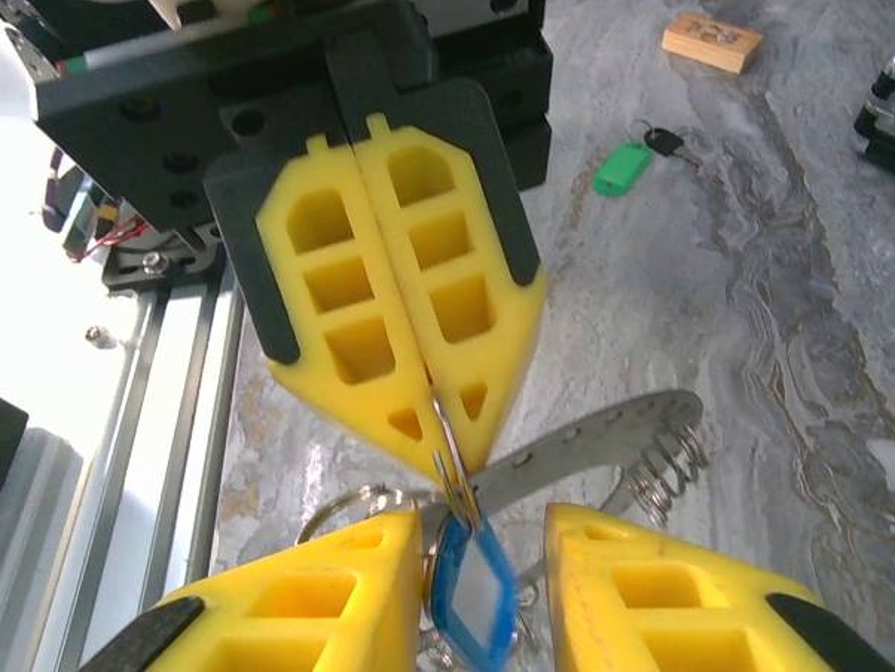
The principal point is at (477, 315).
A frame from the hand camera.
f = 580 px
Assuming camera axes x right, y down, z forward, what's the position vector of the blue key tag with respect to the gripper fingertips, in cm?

(-0.2, 1.0, 1.0)

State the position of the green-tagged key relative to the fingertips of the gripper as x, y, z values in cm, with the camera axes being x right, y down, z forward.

(9.1, -13.0, 25.8)

